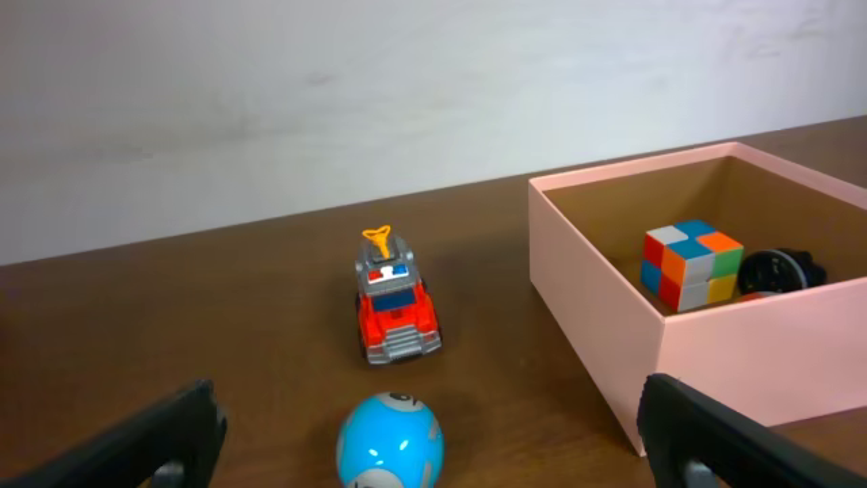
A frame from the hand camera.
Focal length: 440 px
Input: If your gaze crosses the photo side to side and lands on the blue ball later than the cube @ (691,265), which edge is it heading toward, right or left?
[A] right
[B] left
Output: B
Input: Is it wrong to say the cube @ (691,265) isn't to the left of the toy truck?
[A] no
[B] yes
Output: A
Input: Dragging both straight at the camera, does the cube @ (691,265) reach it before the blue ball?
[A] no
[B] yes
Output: A
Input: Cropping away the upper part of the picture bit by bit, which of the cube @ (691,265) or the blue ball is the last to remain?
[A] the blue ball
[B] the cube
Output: A
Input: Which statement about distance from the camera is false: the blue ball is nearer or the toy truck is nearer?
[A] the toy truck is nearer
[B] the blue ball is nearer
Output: A
